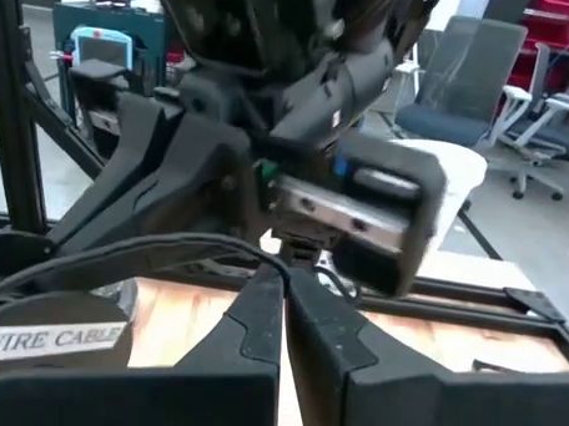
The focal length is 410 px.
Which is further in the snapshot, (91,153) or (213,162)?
(91,153)

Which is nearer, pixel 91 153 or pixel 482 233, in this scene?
pixel 91 153

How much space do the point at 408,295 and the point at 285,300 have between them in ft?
1.787

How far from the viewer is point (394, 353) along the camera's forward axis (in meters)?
0.064

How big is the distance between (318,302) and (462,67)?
2955mm

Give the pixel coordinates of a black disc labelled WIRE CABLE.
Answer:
[45,340]

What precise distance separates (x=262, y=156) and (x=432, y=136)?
252.4 cm

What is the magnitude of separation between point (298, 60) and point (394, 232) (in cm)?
7.1

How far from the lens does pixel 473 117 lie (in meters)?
2.634

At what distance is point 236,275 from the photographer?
0.536 meters

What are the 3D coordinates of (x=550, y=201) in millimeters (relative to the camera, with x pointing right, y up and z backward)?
(1961, 88, -3177)

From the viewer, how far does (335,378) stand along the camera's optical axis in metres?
0.066

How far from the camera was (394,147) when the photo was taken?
0.425ft

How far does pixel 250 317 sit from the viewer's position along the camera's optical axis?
7.4 centimetres

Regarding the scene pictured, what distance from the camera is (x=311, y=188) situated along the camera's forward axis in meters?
0.140

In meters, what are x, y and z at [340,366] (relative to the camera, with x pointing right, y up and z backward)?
(0.008, -0.024, -0.063)

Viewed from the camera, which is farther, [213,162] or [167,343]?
[167,343]

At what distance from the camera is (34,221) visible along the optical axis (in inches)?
19.12
